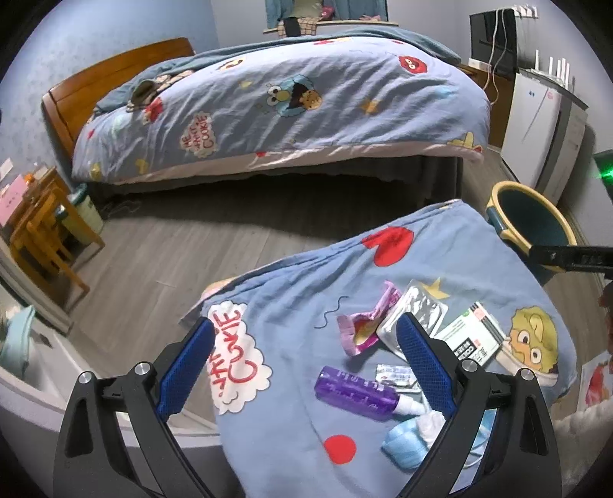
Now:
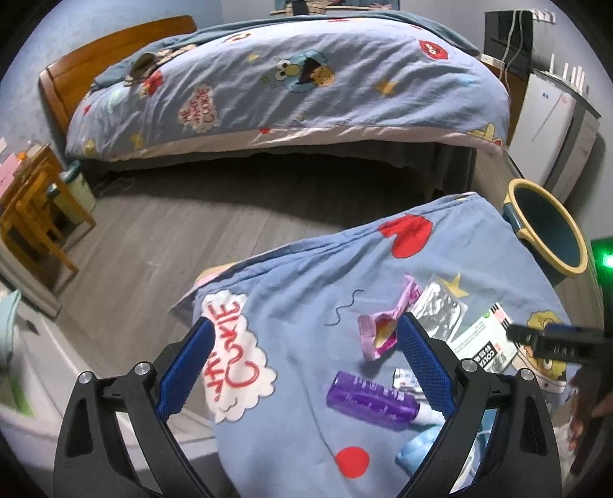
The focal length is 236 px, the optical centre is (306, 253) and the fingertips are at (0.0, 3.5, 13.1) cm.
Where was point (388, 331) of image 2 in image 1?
[368, 331]
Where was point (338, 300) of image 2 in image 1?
[326, 306]
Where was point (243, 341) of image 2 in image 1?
[243, 343]
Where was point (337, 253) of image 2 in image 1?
[324, 265]
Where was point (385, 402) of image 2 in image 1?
[368, 393]
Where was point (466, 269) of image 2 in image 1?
[448, 274]
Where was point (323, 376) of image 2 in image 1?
[312, 371]
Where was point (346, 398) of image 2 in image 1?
[330, 389]
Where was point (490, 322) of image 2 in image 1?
[470, 320]
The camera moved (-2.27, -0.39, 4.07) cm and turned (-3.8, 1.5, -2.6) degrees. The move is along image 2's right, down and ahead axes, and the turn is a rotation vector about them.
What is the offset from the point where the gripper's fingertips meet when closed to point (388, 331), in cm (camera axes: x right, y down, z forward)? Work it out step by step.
In image 1: (368, 331)
Lens distortion: too large to triangulate
Depth ~ 21.9 cm
Right of the camera ~ 8.2 cm
Down from the camera ~ 8.0 cm
From the fingertips = (right, down, depth) - fingertips = (8.2, 8.0, 21.9) - (0.0, 3.5, 13.1) = (8.2, 4.5, 8.8) cm
Is that point where the fingertips would close? no
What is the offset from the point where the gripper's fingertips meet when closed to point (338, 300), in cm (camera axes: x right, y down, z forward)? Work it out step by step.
In image 1: (326, 306)
Lens distortion: too large to triangulate
Depth ~ 26.6 cm
Right of the camera ~ 3.7 cm
Down from the camera ~ 5.5 cm
From the fingertips = (right, down, depth) - fingertips = (3.7, 5.5, 26.6) - (0.0, 3.5, 13.1) = (3.7, 2.0, 13.5) cm
Is that point where the fingertips would close? no
